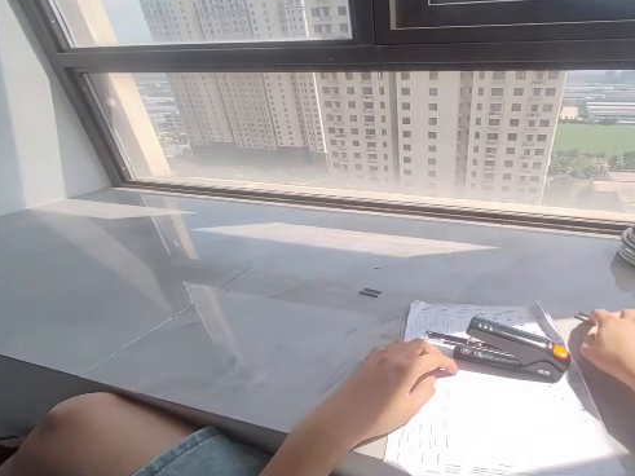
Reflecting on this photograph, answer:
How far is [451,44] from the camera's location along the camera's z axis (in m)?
0.710

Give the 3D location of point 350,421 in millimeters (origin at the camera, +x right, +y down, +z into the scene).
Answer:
(31, 221, 365)

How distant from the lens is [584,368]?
1.317 feet

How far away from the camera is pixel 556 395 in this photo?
1.264ft

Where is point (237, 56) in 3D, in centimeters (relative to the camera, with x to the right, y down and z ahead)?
(-16.6, -53.9, 96.8)

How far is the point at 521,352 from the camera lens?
415 millimetres

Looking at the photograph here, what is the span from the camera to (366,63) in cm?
82.4

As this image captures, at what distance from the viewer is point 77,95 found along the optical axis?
1.271 m

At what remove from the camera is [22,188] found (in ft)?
4.270

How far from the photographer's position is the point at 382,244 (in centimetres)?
77.9

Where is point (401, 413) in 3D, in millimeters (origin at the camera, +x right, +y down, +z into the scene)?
(83, 229, 385)

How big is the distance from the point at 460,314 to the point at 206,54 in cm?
94.9

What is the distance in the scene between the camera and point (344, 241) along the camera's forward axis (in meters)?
0.814
